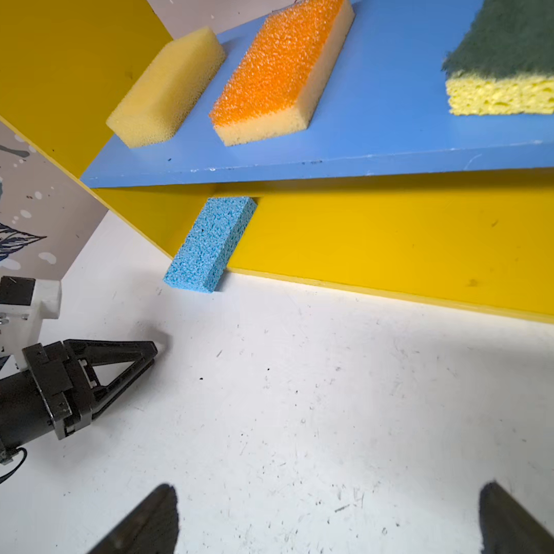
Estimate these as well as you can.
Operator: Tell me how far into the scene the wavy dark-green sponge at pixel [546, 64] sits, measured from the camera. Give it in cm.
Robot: Looks like 12.5 cm.
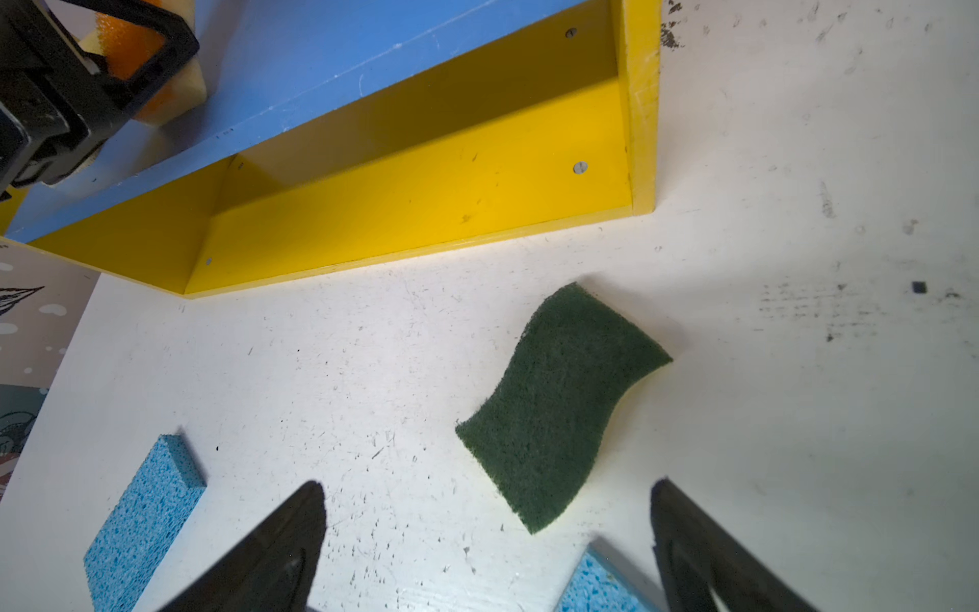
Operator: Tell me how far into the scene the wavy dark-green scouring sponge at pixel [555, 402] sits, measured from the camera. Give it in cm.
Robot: Looks like 18.6 cm.
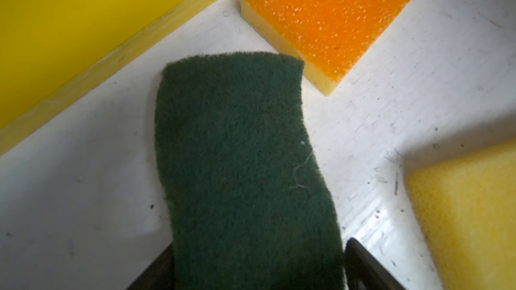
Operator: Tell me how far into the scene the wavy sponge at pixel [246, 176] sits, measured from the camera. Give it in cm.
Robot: Looks like 8.9 cm.
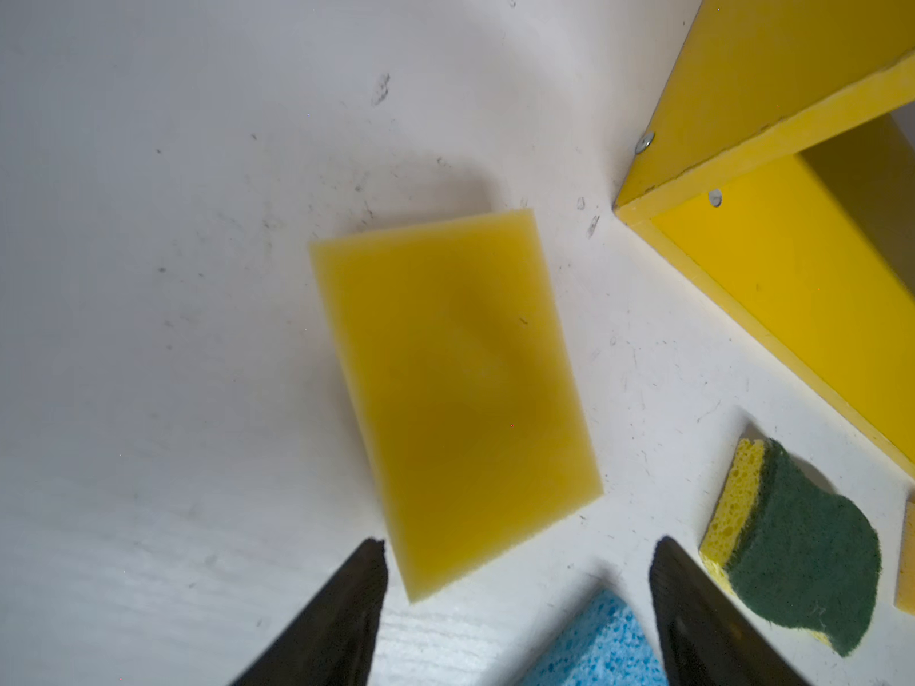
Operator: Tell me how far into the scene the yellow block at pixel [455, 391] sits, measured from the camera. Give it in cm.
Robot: Looks like 11.6 cm.
